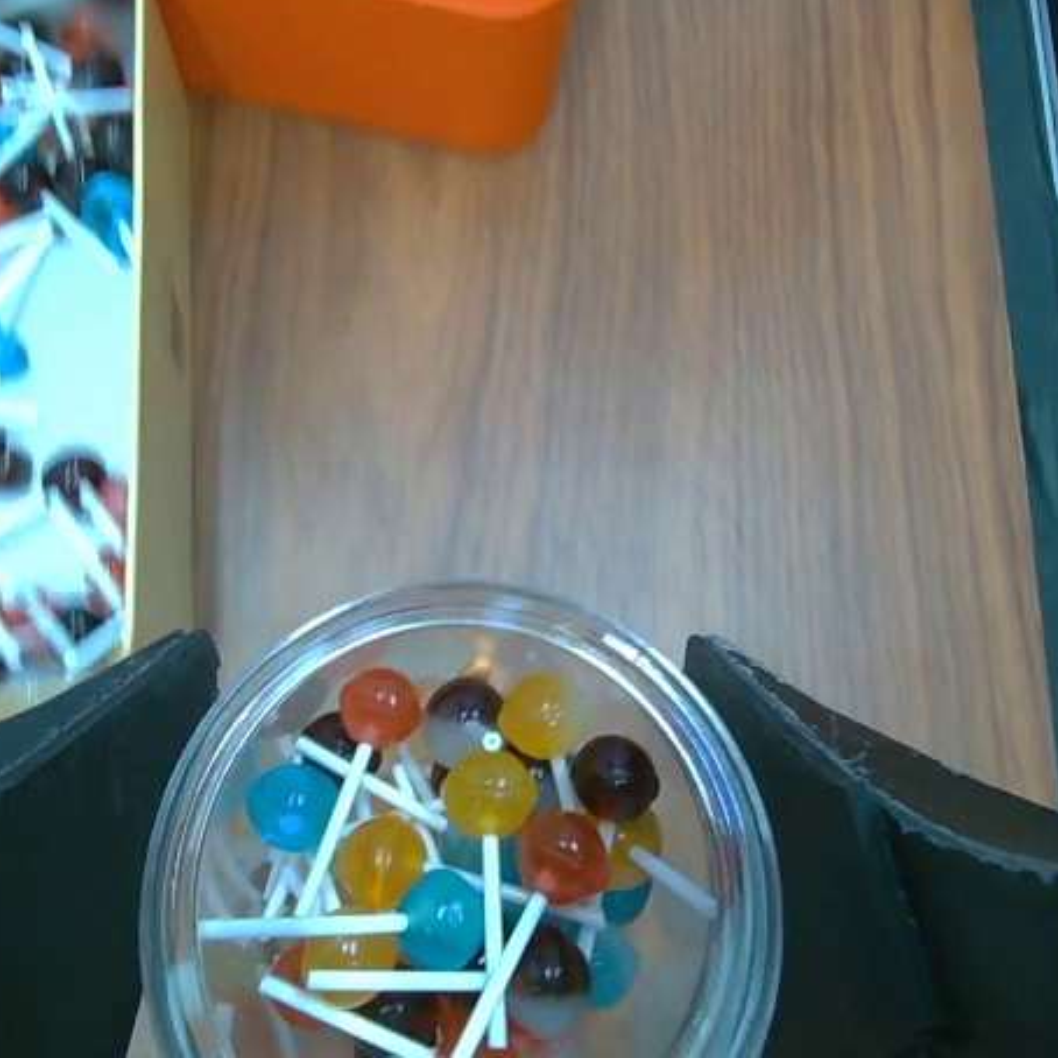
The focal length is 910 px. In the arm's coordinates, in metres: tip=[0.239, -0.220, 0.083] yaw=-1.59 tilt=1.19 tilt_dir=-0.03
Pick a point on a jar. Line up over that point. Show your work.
Jar: pixel (196, 842)
Spot straight below the gripper: (449, 655)
Error right in the picture ≈ -0.028 m
Error up in the picture ≈ -0.029 m
Picture right, in the arm's axes = (cos(yaw), sin(yaw)) = (cos(-1.59), sin(-1.59)) = (-0.019, -1.000)
Picture up, in the arm's axes = (-sin(yaw), cos(yaw)) = (1.000, -0.019)
Move = error right × picture right + error up × picture up = -0.028 × (-0.019, -1.000) + (-0.029) × (1.000, -0.019) = (-0.028, 0.029) m
Goal = tip + move = (0.239, -0.220) + (-0.028, 0.029) = (0.211, -0.191) m
Length of the move = √((-0.028)² + 0.029²) = 0.040 m
Lined up already (within 0.02 m)? 0.040 ≥ 0.02, so no
